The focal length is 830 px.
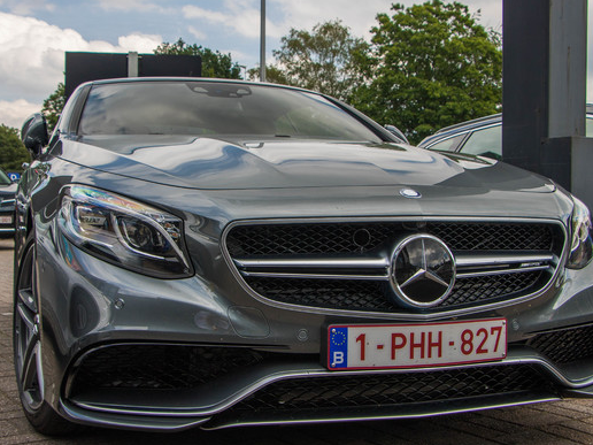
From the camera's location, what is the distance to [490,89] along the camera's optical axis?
4151cm

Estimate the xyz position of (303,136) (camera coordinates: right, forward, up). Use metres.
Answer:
(0.04, 3.96, 0.41)

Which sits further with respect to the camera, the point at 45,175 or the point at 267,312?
the point at 45,175

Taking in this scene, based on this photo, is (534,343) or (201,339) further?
(534,343)

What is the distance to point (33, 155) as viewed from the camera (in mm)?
4837

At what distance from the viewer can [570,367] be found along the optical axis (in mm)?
3022

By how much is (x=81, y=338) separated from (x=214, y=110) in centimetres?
190

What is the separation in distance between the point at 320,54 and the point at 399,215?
51151 mm

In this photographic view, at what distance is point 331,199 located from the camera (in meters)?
2.65

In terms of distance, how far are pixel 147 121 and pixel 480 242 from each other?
1824mm

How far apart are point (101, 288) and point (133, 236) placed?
19 cm

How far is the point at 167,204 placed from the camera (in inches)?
103

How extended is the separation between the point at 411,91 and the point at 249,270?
39.1 m

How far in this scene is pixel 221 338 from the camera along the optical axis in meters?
2.45

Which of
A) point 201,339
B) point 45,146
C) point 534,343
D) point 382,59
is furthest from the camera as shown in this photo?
point 382,59

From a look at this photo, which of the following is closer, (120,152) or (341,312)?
(341,312)

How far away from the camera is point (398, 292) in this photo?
2.60 m

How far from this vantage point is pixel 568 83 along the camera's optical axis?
483cm

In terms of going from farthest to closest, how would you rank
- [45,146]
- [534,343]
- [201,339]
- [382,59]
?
[382,59] → [45,146] → [534,343] → [201,339]

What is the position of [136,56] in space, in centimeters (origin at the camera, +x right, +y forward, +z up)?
(-294, 1517, 303)

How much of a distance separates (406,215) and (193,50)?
62.7m

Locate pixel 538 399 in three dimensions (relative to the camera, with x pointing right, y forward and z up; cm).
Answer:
(82, 285, -60)

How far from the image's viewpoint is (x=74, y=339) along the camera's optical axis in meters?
2.49
